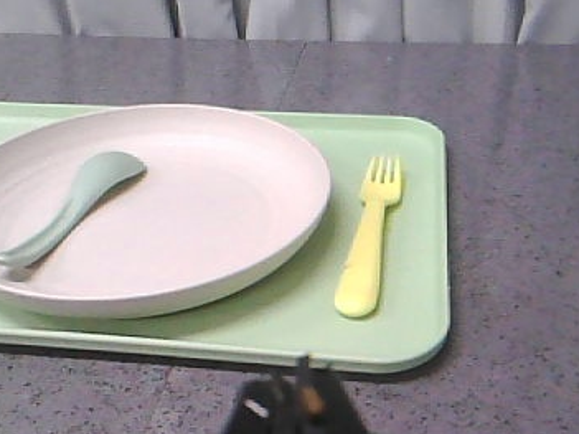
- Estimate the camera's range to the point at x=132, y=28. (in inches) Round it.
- About 32 in.
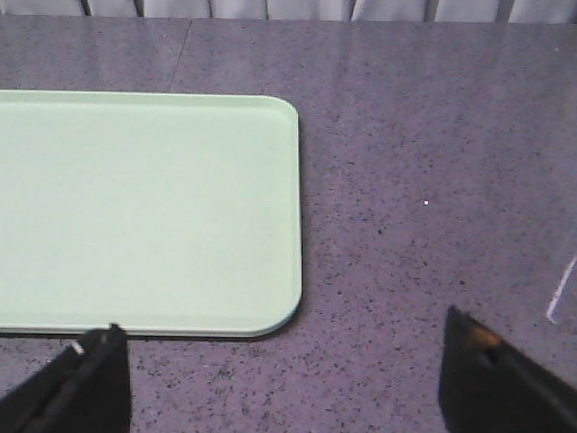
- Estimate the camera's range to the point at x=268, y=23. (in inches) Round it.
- About 26 in.
